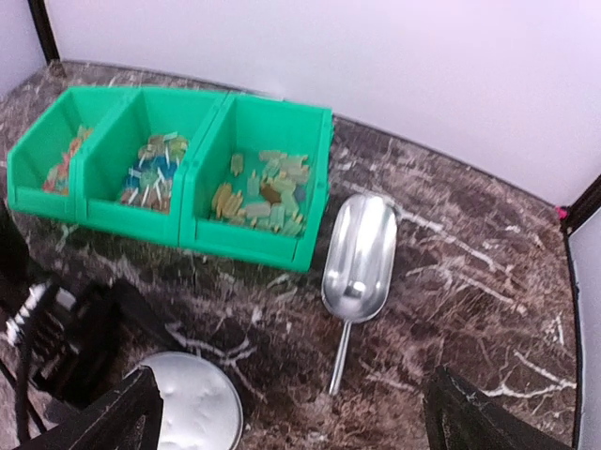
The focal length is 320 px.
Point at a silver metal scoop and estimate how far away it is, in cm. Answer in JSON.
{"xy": [358, 272], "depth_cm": 28.1}
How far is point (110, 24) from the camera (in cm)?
49.1
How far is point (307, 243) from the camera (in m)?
0.28
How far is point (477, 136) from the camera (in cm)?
43.2
